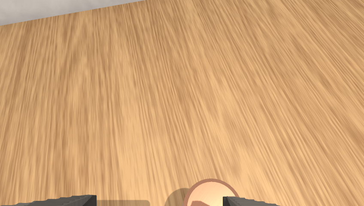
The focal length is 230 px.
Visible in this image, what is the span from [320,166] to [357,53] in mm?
272

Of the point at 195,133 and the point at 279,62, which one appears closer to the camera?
the point at 195,133

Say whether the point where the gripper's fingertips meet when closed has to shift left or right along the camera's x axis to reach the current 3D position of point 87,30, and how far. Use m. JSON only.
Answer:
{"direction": "left", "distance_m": 0.207}

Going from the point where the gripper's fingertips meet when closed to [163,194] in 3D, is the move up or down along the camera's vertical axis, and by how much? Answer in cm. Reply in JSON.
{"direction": "down", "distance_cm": 7.3}

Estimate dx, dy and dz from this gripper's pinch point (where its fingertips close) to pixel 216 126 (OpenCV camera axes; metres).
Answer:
(0.072, -0.019, 0.254)

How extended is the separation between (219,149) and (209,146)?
17mm

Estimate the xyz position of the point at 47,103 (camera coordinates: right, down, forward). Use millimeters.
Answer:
(-250, 1, 428)

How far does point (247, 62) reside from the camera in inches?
18.22

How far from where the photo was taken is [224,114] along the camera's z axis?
0.400 meters

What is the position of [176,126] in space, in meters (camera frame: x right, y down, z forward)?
(-0.010, 0.041, 0.391)

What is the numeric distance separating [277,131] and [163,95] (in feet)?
0.680

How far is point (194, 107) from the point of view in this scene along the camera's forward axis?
411mm

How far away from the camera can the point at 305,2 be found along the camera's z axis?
558 mm

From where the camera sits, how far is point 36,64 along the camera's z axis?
0.483 meters

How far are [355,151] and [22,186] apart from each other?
511 mm

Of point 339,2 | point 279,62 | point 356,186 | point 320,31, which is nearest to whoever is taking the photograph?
point 356,186

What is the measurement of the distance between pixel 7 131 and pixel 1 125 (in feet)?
0.066

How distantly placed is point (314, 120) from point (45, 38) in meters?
0.578

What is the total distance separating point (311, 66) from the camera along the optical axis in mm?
451

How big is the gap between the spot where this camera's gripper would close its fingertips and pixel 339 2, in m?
0.647

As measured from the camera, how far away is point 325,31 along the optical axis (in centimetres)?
50.2

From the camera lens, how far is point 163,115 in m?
0.405

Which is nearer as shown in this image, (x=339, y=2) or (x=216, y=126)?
(x=216, y=126)

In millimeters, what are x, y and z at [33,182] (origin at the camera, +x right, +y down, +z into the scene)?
(-226, 122, 350)

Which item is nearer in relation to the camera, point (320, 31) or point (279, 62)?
point (279, 62)

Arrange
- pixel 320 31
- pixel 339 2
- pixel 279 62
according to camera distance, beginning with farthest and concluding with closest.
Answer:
pixel 339 2 → pixel 320 31 → pixel 279 62

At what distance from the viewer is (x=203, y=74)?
1.478 feet
